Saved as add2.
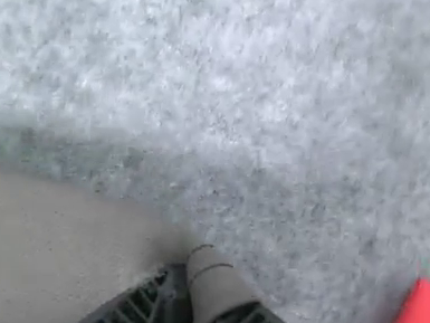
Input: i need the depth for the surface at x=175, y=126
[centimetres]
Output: 18.3
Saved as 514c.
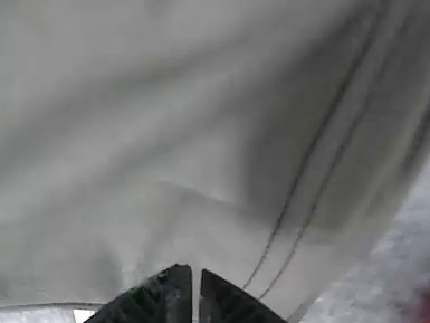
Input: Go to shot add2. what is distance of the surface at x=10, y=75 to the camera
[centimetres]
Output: 17.3
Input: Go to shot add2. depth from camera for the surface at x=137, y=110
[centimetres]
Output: 18.1
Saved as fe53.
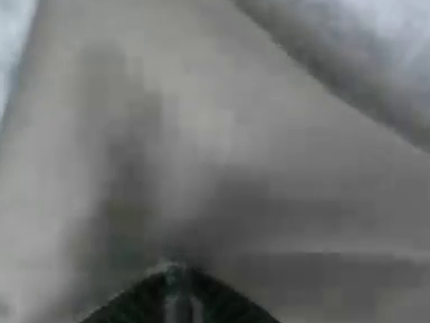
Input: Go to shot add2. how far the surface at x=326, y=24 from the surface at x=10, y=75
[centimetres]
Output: 11.5
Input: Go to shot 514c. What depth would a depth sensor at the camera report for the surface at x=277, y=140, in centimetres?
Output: 16.2
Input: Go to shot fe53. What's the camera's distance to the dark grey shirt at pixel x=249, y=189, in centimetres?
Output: 10.5
